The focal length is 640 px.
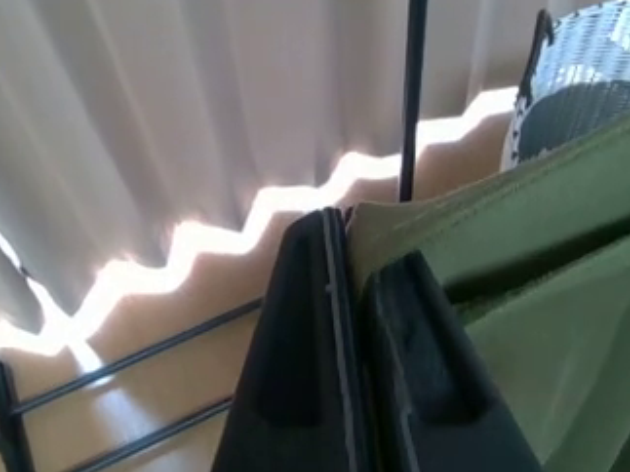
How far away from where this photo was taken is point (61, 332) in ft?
3.972

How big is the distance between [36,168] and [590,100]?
92.4 cm

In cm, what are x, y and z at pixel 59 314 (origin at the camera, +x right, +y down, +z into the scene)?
(-49.7, 15.2, 121.0)

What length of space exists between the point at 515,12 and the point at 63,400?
3.778ft

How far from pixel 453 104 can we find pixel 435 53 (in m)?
0.174

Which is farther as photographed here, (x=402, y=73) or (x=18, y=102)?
(x=402, y=73)

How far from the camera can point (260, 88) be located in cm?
108.7

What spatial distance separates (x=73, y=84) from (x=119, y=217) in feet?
0.938

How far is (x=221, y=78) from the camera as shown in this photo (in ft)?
3.370

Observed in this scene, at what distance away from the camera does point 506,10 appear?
4.224ft

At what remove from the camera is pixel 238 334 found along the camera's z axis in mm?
1188

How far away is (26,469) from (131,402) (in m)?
0.201

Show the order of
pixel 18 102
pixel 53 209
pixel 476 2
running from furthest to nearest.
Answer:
pixel 476 2 > pixel 53 209 > pixel 18 102

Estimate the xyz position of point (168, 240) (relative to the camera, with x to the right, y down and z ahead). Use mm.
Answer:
(-288, 9, 1236)

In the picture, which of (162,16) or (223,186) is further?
(223,186)

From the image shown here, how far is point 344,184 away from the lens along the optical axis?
4.486 ft

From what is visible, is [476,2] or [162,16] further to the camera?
[476,2]

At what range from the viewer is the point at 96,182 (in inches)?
41.14

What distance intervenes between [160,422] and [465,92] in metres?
0.920

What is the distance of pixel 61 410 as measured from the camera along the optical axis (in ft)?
3.684

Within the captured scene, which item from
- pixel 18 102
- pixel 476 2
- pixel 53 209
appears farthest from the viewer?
pixel 476 2

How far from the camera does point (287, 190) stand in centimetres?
130.8

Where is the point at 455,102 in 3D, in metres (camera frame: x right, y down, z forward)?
(0.300, -0.289, 1.405)
